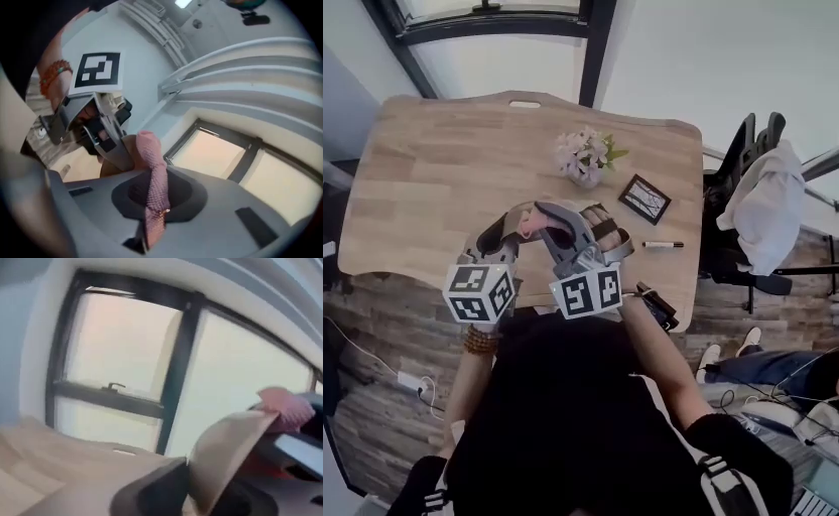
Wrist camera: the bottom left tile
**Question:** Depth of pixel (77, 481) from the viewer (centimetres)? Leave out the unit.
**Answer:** 38

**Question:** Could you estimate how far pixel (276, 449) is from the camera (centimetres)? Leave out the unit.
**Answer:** 7

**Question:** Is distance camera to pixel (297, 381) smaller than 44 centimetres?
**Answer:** no

